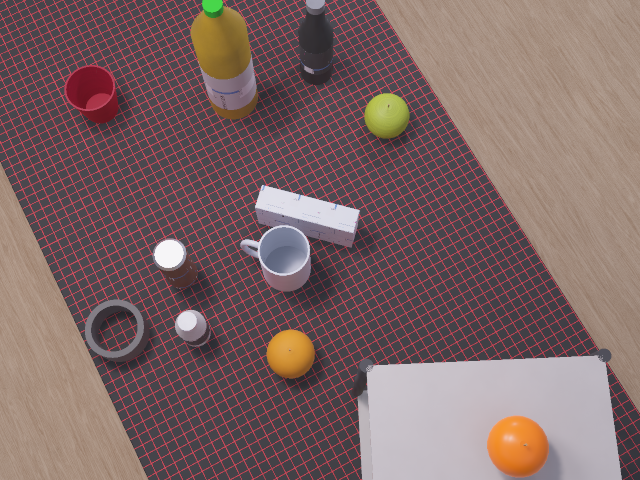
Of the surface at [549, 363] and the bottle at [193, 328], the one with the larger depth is the bottle at [193, 328].
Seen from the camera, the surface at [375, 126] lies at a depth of five feet.
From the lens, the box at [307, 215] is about four feet away.
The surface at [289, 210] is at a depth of five feet.
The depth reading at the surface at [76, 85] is five feet.
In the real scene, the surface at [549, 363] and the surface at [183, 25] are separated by three feet, point to point.
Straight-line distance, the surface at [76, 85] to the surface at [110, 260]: one foot.
